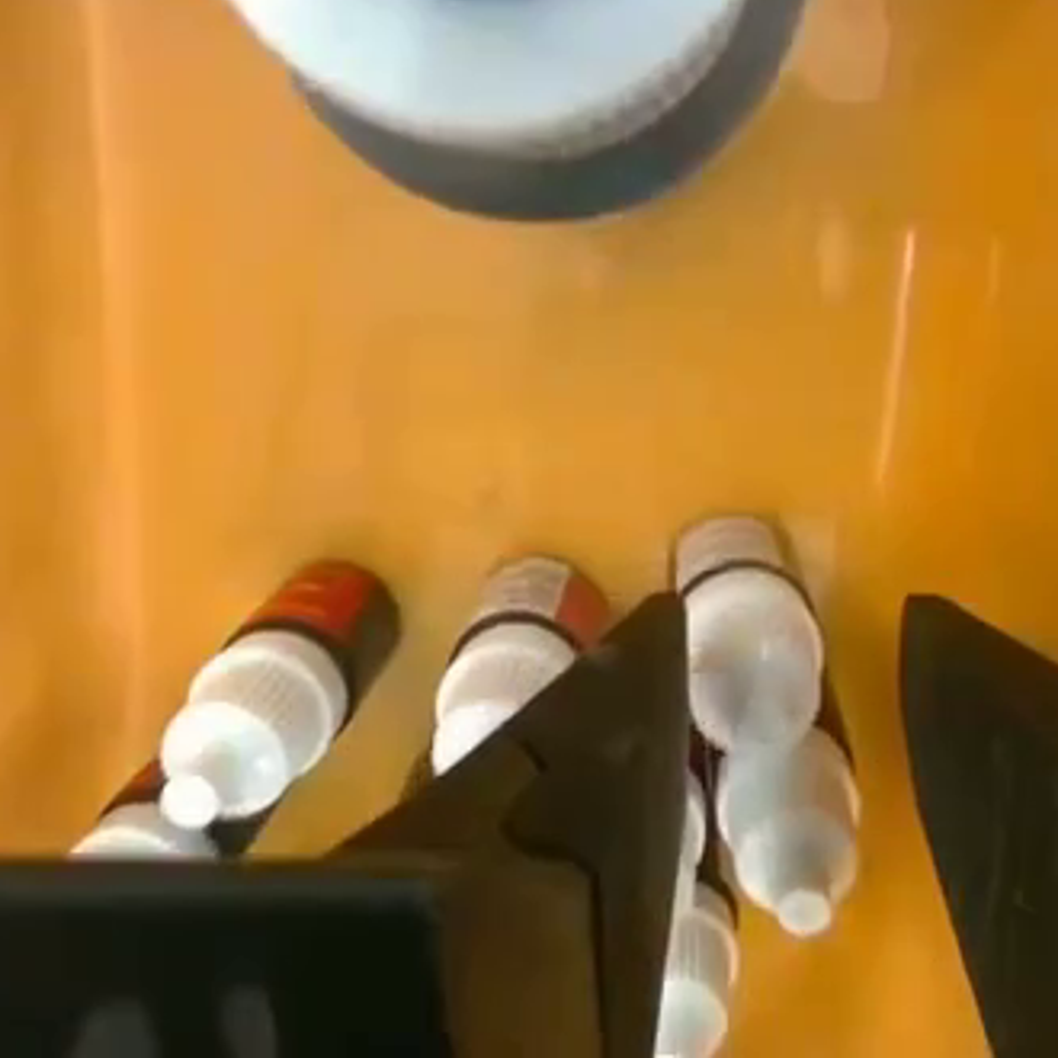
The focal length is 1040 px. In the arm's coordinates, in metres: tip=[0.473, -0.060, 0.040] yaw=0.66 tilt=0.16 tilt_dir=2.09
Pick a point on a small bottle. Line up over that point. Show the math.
Small bottle: at (280, 687)
Spot straight below the gripper: (767, 633)
Gap right in the image ~ -0.057 m
Gap up in the image ~ -0.009 m
Image right, in the arm's axes = (cos(yaw), sin(yaw)) = (cos(0.66), sin(0.66)) = (0.790, 0.613)
Image up, in the arm's axes = (-sin(yaw), cos(yaw)) = (-0.613, 0.790)
Move = gap right * image right + gap up * image up = -0.057 * (0.790, 0.613) + (-0.009) * (-0.613, 0.790) = (-0.040, -0.042) m
New position = tip + move = (0.473, -0.060) + (-0.040, -0.042) = (0.433, -0.102) m
Length of the move = sqrt((-0.040)**2 + (-0.042)**2) = 0.058 m
Lined up already (within 0.02 m)? 0.058 >= 0.02, so no
